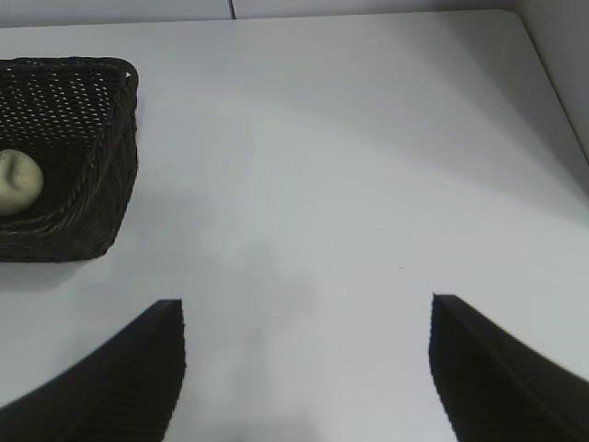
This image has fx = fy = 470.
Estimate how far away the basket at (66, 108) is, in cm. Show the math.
Actual span ≈ 18.1 cm
Edge pixels: (69, 58), (69, 261)
Span in pixels = 261 - 58 = 203 px
Depth = focal length * actual span / span in pixels = 470 * 18.1 / 203 = 41.9 cm
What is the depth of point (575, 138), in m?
0.491
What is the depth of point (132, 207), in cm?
45.2
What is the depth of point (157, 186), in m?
0.468
